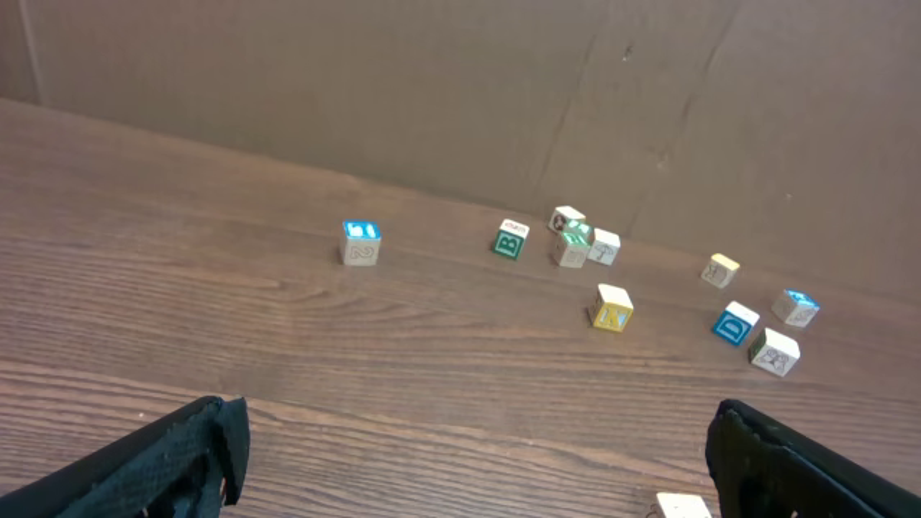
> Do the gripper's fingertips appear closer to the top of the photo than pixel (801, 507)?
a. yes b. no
a. yes
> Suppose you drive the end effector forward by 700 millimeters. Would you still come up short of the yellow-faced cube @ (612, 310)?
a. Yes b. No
b. No
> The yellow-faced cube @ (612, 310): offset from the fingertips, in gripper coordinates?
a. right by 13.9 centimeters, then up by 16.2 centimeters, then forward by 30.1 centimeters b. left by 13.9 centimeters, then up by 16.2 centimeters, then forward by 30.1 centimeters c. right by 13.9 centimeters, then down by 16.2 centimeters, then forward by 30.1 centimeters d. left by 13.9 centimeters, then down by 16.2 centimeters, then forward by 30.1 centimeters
c. right by 13.9 centimeters, then down by 16.2 centimeters, then forward by 30.1 centimeters
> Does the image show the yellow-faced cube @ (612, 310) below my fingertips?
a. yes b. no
b. no
